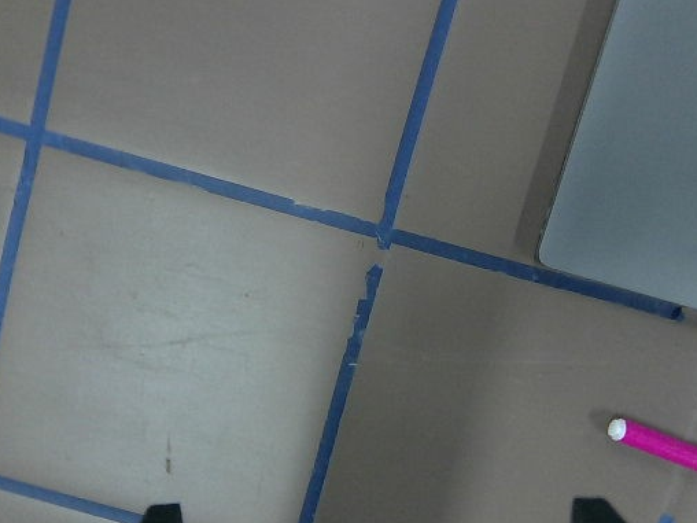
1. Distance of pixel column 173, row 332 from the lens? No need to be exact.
Somewhere near 43 cm.
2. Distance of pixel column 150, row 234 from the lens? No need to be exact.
Somewhere near 42 cm.
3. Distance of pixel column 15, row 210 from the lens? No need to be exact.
Somewhere near 42 cm.
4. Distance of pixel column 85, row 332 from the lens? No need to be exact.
Somewhere near 43 cm.
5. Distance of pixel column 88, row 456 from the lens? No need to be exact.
Somewhere near 43 cm.
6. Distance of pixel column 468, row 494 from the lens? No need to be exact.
Somewhere near 44 cm.
